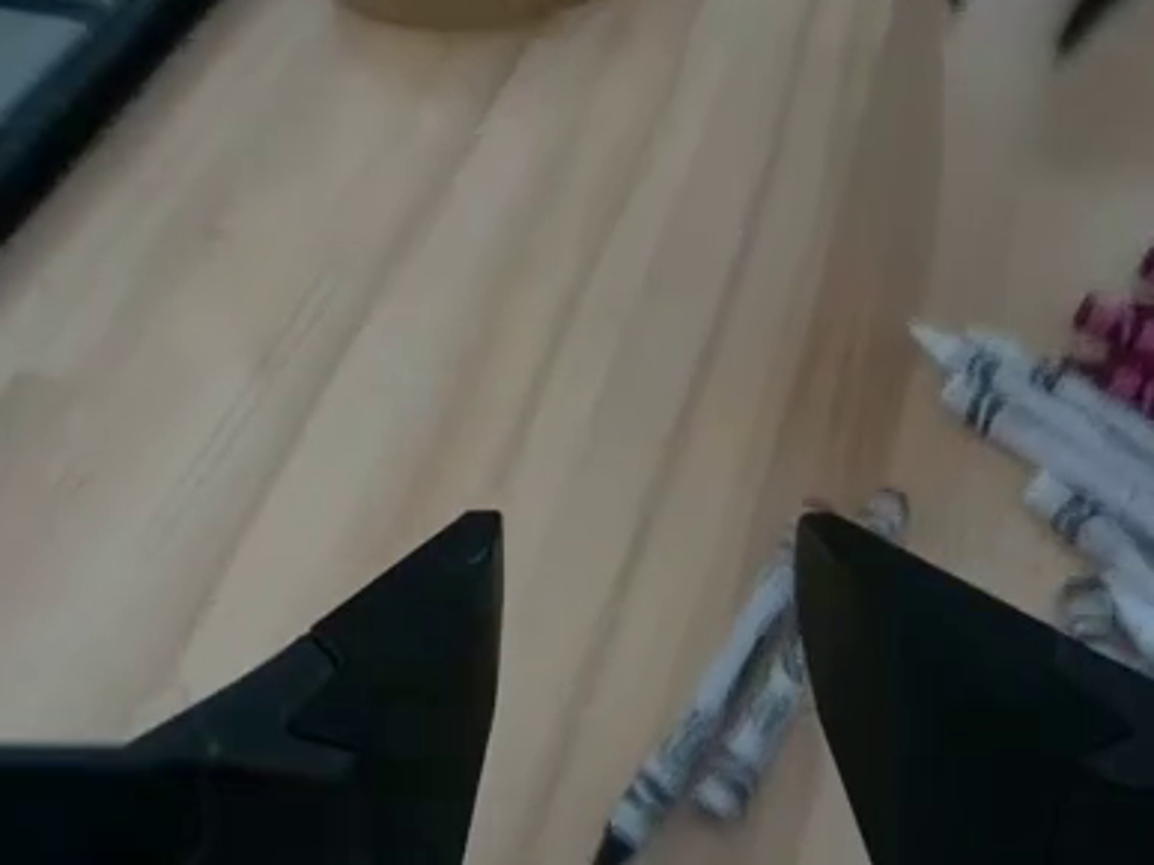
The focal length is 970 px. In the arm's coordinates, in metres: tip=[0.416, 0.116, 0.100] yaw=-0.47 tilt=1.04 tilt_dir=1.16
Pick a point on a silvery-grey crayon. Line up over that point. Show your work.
Silvery-grey crayon: pixel (1063, 505)
Going straight down, the gripper lands at: (684, 819)
Gap right in the picture ~ 0.086 m
Gap up in the picture ~ 0.060 m
Picture right, in the arm's axes = (cos(yaw), sin(yaw)) = (cos(-0.47), sin(-0.47)) = (0.892, -0.453)
Picture up, in the arm's axes = (-sin(yaw), cos(yaw)) = (0.453, 0.892)
Move = gap right * picture right + gap up * picture up = 0.086 * (0.892, -0.453) + 0.060 * (0.453, 0.892) = (0.104, 0.015) m
New position = tip + move = (0.416, 0.116) + (0.104, 0.015) = (0.520, 0.131) m
Length of the move = sqrt(0.104**2 + 0.015**2) = 0.105 m
Lined up already (within 0.02 m)? 0.105 >= 0.02, so no
